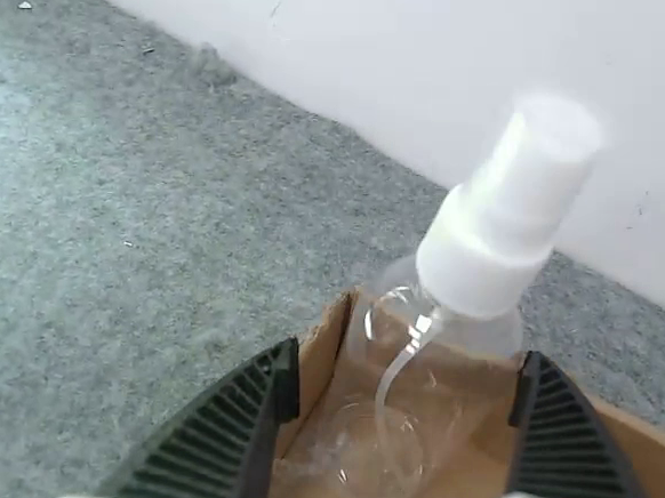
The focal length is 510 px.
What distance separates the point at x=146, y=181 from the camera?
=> 389 mm
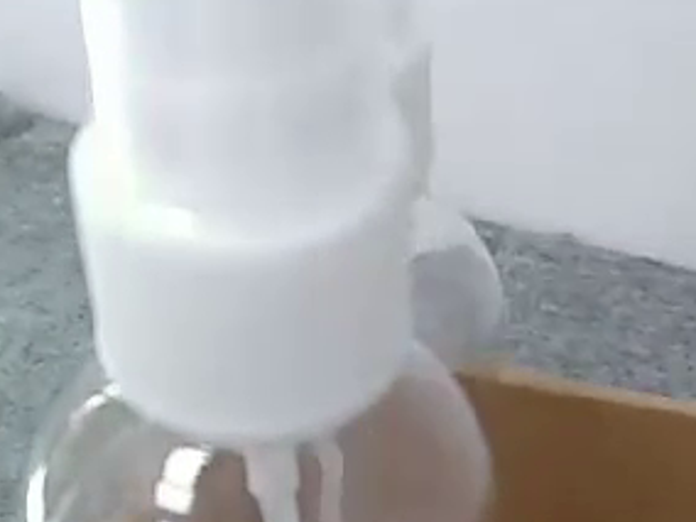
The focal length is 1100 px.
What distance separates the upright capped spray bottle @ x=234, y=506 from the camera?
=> 105 mm
